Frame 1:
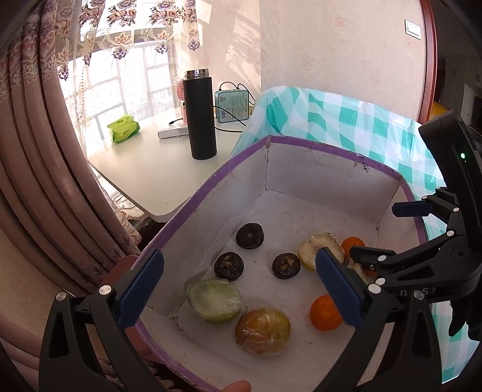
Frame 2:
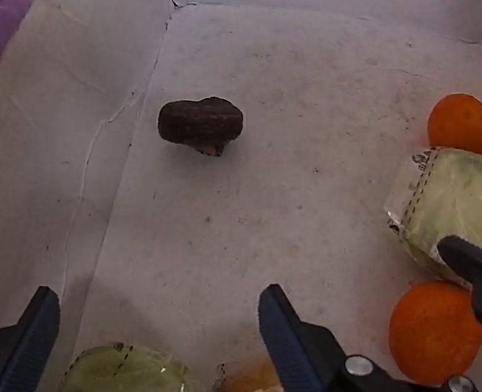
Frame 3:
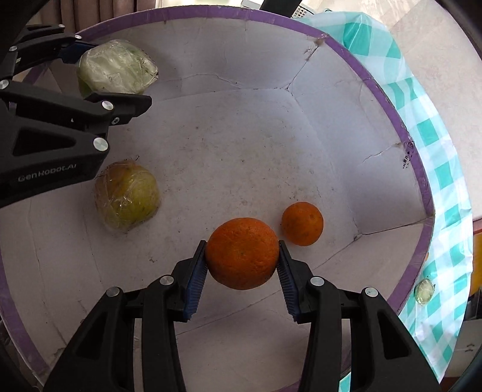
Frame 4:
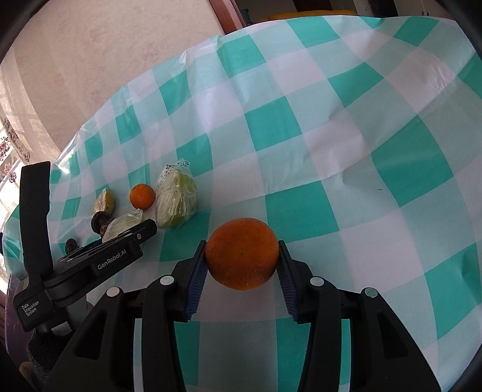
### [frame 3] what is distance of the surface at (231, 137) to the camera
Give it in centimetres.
19.6 cm

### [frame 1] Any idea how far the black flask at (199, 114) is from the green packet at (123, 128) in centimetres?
45.4 cm

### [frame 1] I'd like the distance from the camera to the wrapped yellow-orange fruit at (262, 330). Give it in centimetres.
15.8 cm

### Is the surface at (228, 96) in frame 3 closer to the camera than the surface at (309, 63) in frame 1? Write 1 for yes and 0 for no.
1

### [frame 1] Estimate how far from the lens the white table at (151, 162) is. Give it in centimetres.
45.5 cm

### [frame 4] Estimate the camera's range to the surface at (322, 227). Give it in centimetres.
13.7 cm

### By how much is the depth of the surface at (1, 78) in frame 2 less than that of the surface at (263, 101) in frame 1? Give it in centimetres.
20.1 cm

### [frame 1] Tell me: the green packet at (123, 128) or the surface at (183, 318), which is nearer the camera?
the surface at (183, 318)

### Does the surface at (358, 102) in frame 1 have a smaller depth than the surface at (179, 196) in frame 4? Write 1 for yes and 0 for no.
0

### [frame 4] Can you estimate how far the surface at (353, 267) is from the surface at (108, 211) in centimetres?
34.7 cm

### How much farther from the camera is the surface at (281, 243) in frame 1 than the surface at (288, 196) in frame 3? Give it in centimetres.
8.2 cm

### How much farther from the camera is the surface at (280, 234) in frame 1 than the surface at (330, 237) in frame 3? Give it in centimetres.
9.2 cm

